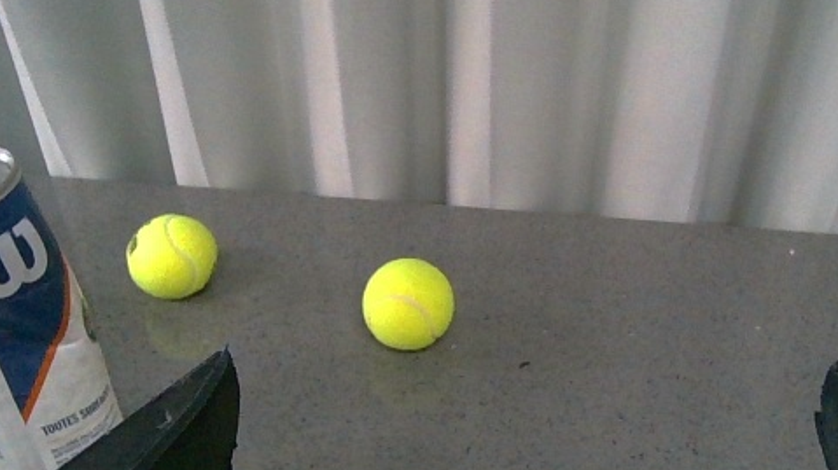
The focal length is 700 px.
lateral gap from the fingertips to the can at column 2, row 367 - Left by 7.6 inches
the can at column 2, row 367 along-axis offset from the jaw tips - 5.3 inches
